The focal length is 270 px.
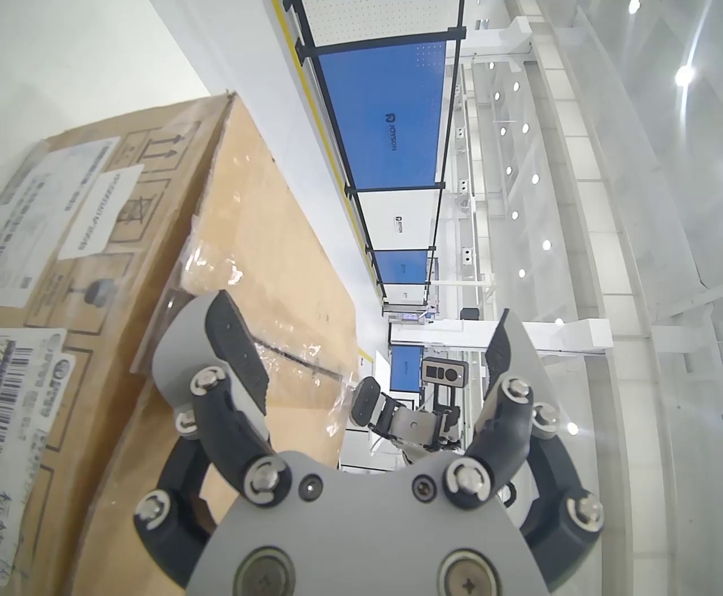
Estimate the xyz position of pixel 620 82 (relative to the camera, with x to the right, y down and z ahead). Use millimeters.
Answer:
(4056, -3509, 3875)

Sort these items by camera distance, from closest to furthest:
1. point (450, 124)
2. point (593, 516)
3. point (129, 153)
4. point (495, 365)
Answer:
point (593, 516), point (495, 365), point (129, 153), point (450, 124)

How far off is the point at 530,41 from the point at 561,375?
6.789 metres

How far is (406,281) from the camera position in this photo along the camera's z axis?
17.011 ft

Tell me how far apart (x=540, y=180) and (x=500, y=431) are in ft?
22.776

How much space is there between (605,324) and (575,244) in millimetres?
1587

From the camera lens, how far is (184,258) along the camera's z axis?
0.103 metres

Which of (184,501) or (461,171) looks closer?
(184,501)

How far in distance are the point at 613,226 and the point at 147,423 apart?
20.149 feet

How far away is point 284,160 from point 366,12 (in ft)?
3.520

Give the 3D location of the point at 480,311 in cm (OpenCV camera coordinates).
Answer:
(277.6, 35.2, 674.6)

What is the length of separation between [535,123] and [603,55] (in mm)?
1575

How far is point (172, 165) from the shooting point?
0.385ft

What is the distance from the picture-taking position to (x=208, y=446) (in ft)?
0.222

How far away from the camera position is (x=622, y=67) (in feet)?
12.397

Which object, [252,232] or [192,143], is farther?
[252,232]

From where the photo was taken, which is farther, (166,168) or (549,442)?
(166,168)

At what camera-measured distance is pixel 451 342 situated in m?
6.283

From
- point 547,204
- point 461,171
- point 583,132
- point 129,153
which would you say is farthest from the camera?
point 461,171

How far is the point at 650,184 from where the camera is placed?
3741 mm

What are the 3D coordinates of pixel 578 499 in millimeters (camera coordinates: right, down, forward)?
(51, 50, 61)

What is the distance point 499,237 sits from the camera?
6571mm

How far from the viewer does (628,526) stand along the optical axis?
3583 mm
